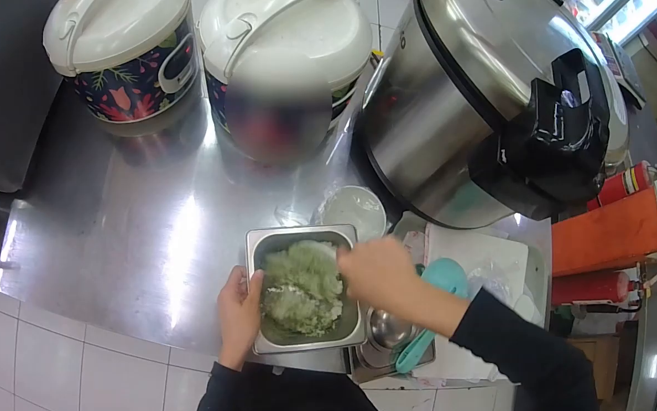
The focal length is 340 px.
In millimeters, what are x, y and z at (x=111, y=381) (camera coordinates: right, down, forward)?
(-829, 693, 998)

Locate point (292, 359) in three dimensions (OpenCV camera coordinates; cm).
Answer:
(-5.2, 24.3, 49.9)

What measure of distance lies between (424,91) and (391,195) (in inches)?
7.84

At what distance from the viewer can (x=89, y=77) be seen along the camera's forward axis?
0.39 meters

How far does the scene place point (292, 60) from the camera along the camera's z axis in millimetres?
430

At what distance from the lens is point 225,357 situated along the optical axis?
372 millimetres

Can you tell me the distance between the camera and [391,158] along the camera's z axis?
0.57 m

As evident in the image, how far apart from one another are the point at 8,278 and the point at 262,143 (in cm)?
54.9

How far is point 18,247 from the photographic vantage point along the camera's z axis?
421mm

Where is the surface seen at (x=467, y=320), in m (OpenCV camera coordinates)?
(0.149, 0.115, 0.319)

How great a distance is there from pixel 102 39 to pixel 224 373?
0.52 meters

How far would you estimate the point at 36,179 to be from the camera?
46.4 cm

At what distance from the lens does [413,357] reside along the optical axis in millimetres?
495

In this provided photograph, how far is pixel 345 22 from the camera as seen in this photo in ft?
1.41

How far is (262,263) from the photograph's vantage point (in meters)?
0.50

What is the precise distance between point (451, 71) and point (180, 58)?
1.338 feet

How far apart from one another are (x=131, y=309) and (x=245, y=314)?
0.736 ft

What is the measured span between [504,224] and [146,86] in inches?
28.01
